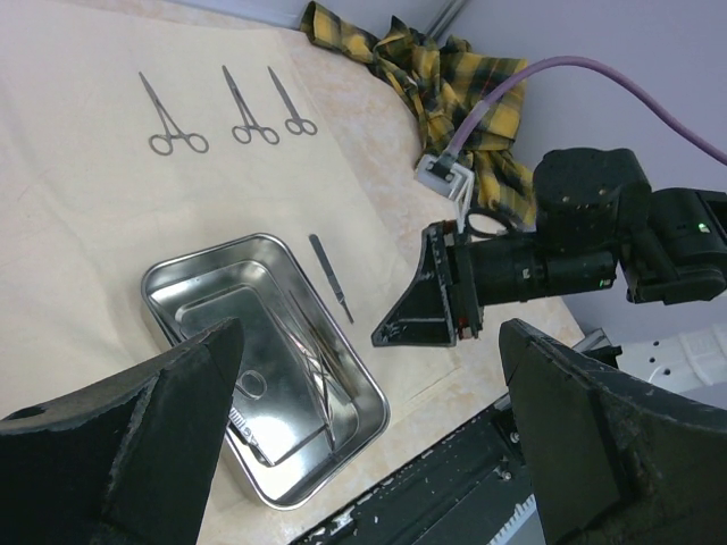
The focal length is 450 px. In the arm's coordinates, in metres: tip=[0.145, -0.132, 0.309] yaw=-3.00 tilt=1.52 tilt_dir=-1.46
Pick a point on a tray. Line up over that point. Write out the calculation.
Tray: at (309, 405)
Where the gripper would land: (182, 484)
Gap right in the image ≈ 0.105 m
Gap up in the image ≈ 0.085 m
Image right, in the arm's axes = (cos(yaw), sin(yaw)) = (cos(-3.00), sin(-3.00)) = (-0.990, -0.141)
Image up, in the arm's axes = (-sin(yaw), cos(yaw)) = (0.141, -0.990)
Move = gap right · image right + gap up · image up = 0.105 · (-0.990, -0.141) + 0.085 · (0.141, -0.990) = (-0.092, -0.099) m
Goal = tip + move = (0.145, -0.132) + (-0.092, -0.099) = (0.053, -0.231) m
Distance to move = √((-0.092)² + (-0.099)²) = 0.135 m
Lined up before moving (within 0.02 m)? 0.135 ≥ 0.02, so no
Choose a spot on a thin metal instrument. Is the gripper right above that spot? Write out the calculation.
Thin metal instrument: at (314, 239)
Where the gripper would land: (182, 484)
Gap right in the image ≈ 0.087 m
Gap up in the image ≈ 0.295 m
Image right, in the arm's axes = (cos(yaw), sin(yaw)) = (cos(-3.00), sin(-3.00)) = (-0.990, -0.141)
Image up, in the arm's axes = (-sin(yaw), cos(yaw)) = (0.141, -0.990)
Move = gap right · image right + gap up · image up = 0.087 · (-0.990, -0.141) + 0.295 · (0.141, -0.990) = (-0.045, -0.304) m
Goal = tip + move = (0.145, -0.132) + (-0.045, -0.304) = (0.100, -0.436) m
Distance to move = √((-0.045)² + (-0.304)²) = 0.307 m
Lined up (within 0.02 m)? 0.307 ≥ 0.02, so no
